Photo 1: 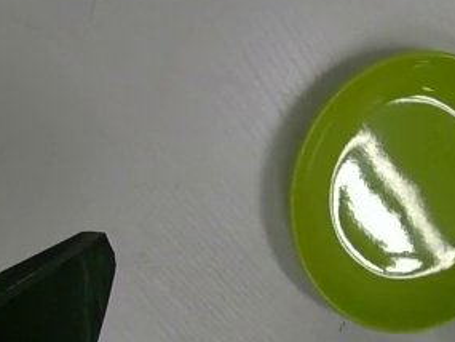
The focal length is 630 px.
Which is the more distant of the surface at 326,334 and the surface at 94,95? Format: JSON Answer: {"answer": "surface at 326,334"}
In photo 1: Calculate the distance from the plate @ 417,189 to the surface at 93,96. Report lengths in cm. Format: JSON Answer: {"answer_cm": 17.1}
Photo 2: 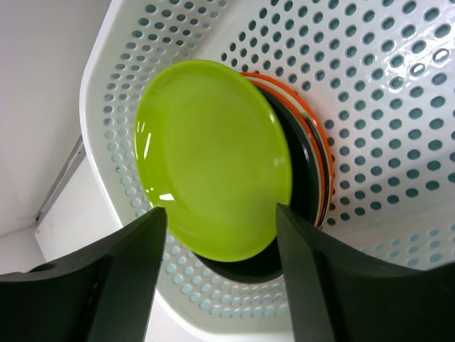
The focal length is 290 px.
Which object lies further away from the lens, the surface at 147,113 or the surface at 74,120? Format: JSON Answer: {"answer": "surface at 74,120"}
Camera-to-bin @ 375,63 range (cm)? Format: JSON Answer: {"answer_cm": 17.4}
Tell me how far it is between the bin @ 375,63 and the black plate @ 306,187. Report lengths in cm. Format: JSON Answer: {"answer_cm": 8.7}
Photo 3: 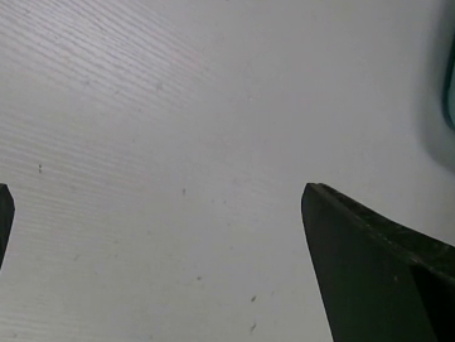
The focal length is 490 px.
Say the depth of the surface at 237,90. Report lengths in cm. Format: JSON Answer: {"answer_cm": 38.3}
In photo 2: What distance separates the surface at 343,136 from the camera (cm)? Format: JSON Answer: {"answer_cm": 19.8}
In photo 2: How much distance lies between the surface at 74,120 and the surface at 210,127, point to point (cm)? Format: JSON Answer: {"answer_cm": 32.6}
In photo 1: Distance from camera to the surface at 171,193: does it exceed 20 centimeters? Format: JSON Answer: {"answer": true}
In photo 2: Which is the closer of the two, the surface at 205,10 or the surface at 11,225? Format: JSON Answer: {"answer": "surface at 205,10"}
